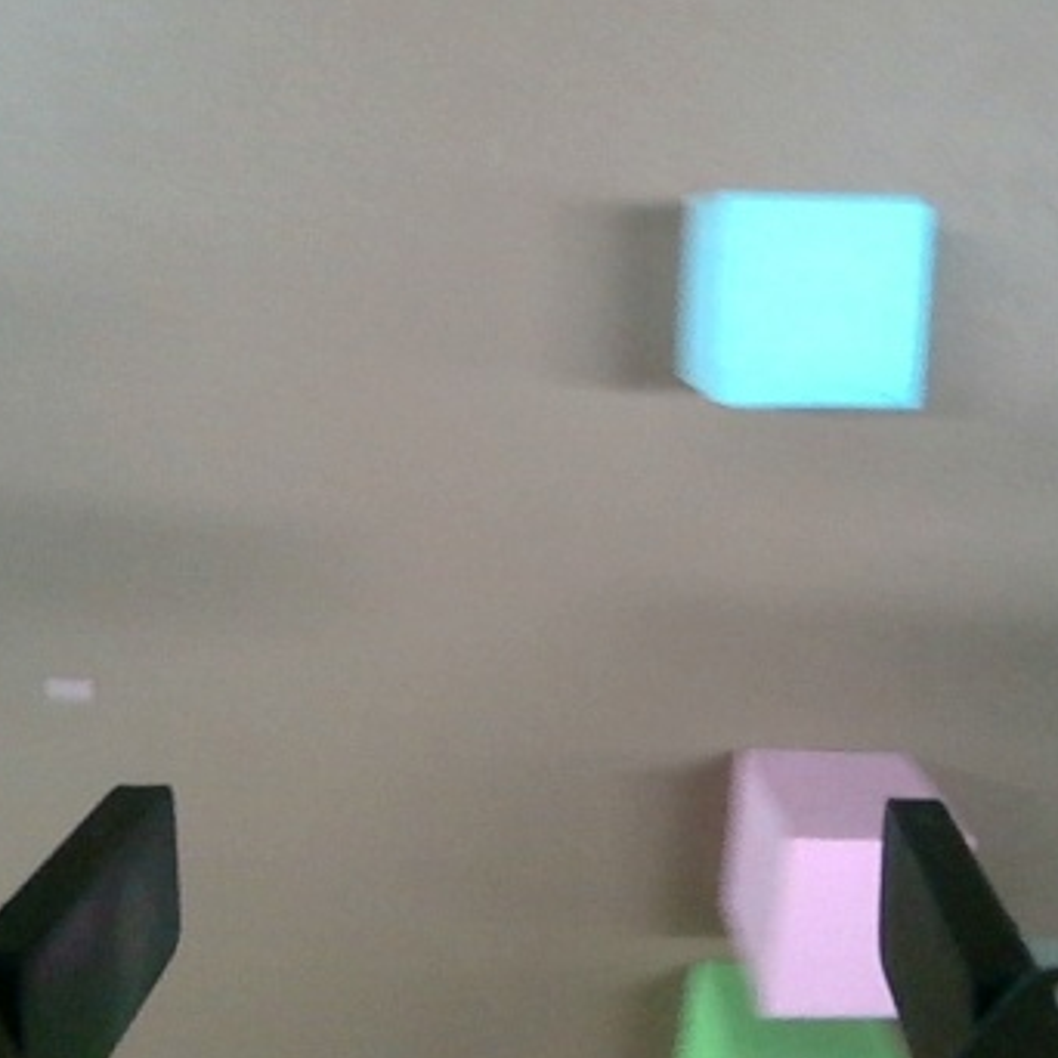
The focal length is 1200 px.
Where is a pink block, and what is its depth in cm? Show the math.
Pixel: (805, 808)
Opposite edges: (811, 1014), (839, 753)
Span in the image = sqrt((839 - 811)^2 + (1014 - 753)^2) = 262 px
Actual span ≈ 8.5 cm
Depth = focal length * actual span / span in the image = 1200 * 8.5 / 262 = 38.9 cm
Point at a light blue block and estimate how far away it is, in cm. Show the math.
Pixel: (805, 289)
Opposite edges: (804, 405), (809, 195)
Span in the image = sqrt((809 - 804)^2 + (405 - 195)^2) = 210 px
Actual span ≈ 5.9 cm
Depth = focal length * actual span / span in the image = 1200 * 5.9 / 210 = 33.7 cm
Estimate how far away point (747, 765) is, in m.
0.414
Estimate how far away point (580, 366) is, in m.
0.395
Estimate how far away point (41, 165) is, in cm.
37.1
